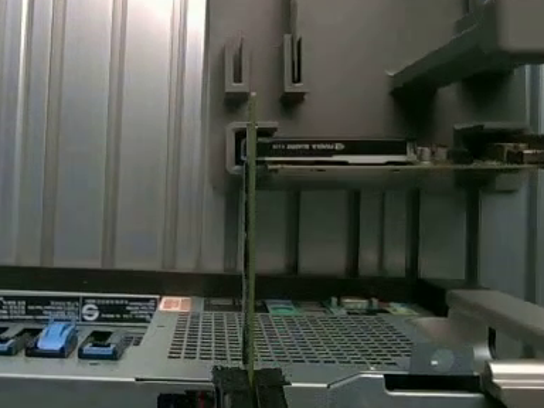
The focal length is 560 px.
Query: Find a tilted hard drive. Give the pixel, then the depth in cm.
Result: No tilted hard drive in view.
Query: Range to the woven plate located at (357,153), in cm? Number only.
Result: Not found.
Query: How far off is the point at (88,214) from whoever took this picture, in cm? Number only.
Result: 35.1
